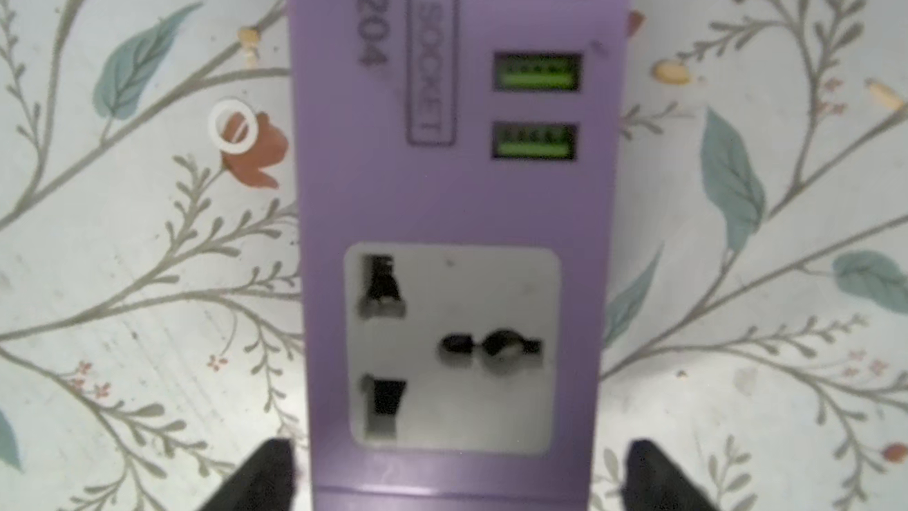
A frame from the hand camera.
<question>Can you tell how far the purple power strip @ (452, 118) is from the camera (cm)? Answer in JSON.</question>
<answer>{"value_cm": 6.6}</answer>
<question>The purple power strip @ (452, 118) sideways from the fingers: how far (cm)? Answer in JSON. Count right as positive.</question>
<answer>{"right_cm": -0.2}</answer>
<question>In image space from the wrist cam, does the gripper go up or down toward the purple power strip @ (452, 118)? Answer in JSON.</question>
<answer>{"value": "up"}</answer>
